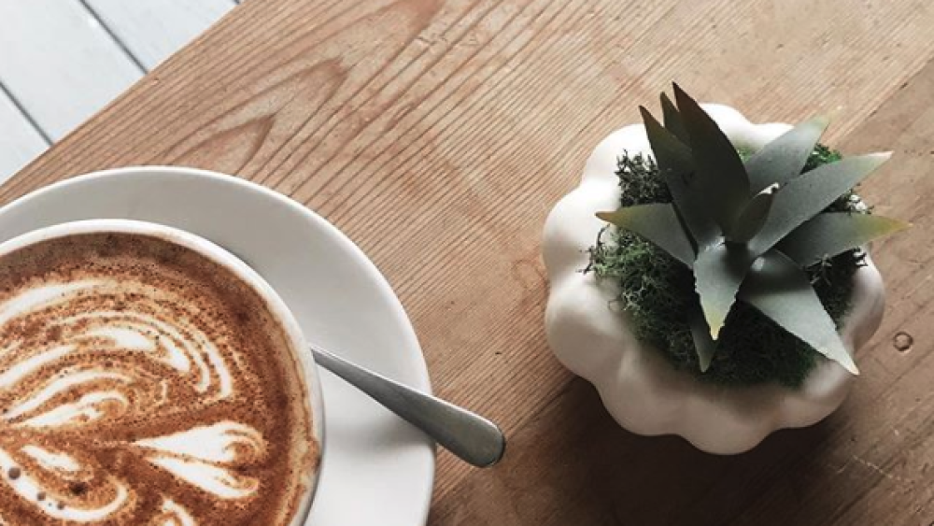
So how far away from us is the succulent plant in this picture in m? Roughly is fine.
0.50
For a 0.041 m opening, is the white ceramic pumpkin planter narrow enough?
No
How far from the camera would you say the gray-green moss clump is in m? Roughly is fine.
0.52
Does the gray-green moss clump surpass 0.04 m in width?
Yes
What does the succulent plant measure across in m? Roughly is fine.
0.09
